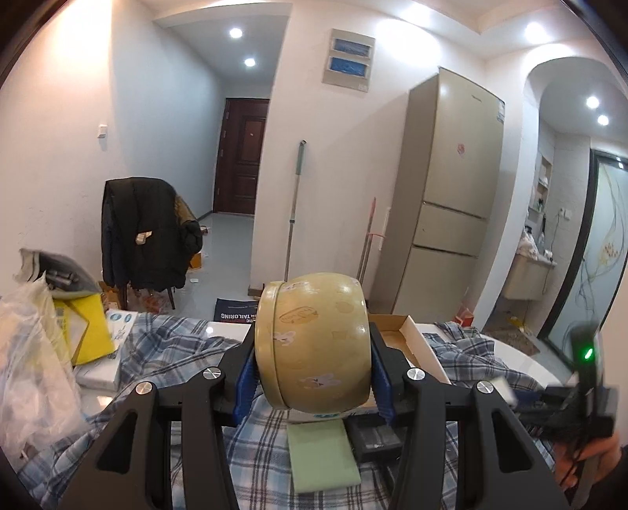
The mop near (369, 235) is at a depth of 147.4 cm.
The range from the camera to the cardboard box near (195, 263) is 205.3 cm.
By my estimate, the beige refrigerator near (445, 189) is 112.3 cm from the camera.
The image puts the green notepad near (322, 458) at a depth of 20.2 cm.
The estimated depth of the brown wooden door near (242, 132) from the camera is 354.4 cm.
